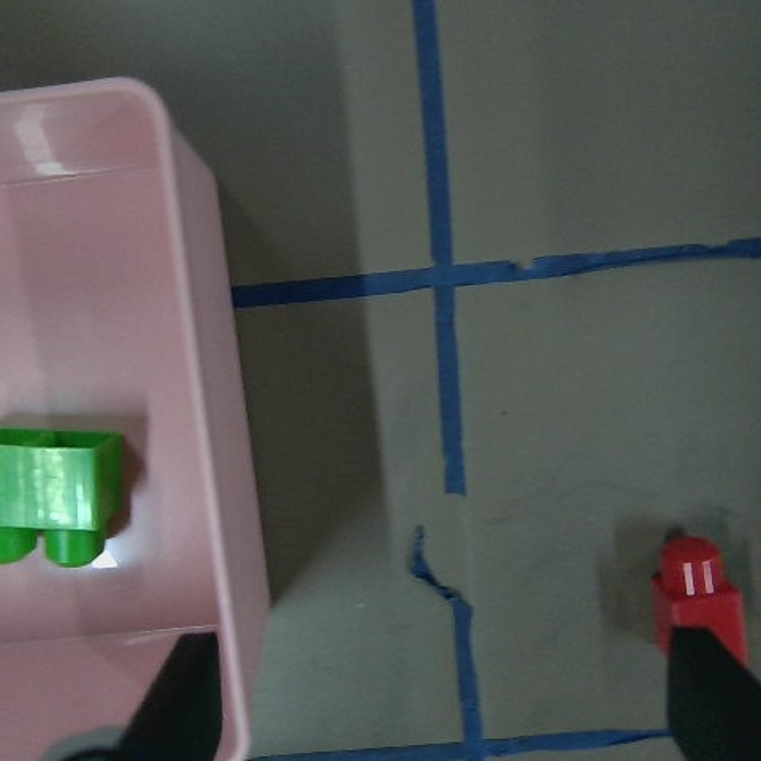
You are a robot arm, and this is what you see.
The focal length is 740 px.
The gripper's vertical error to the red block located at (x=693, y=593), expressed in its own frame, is 2.4 in down.
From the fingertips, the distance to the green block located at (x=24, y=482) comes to 9.4 in.
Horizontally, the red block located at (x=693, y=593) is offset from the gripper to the right.
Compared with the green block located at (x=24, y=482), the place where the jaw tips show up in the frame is lower.
